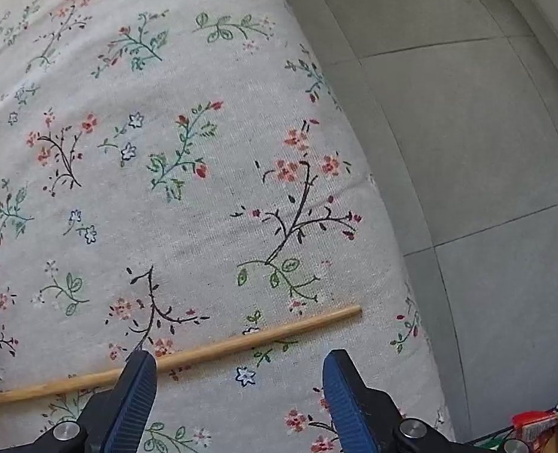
[request] What distance is the spot at pixel (67, 144) from the camera at?
[A] 4.9 inches [B] 3.4 inches [C] 7.2 inches
[reply] C
[request] Between the spot at pixel (160, 395) and the spot at pixel (187, 246), how far is it?
[A] 1.4 inches [B] 2.9 inches [C] 6.0 inches [D] 0.7 inches
[reply] B
[request] Is the spot at pixel (320, 70) farther from the camera than the spot at pixel (160, 395)?
[A] No [B] Yes
[reply] B
[request] camera to the spot at pixel (361, 106) longer than camera to the spot at pixel (187, 246)?
[A] Yes [B] No
[reply] A
[request] Find the distance between the spot at pixel (458, 161) and the spot at pixel (320, 70).
[A] 14.6 inches [B] 8.5 inches
[reply] A
[request] Could you estimate how far the spot at pixel (116, 296) is from the camera?
[A] 6.6 inches [B] 4.0 inches [C] 2.5 inches
[reply] A
[request] Quick one: depth of the spot at pixel (458, 161)?
[A] 82.5 inches [B] 18.9 inches [C] 172.5 inches [D] 39.5 inches
[reply] B
[request] Q: distance between the spot at pixel (116, 296) and the spot at pixel (361, 106)?
[A] 17.6 inches [B] 10.9 inches
[reply] A
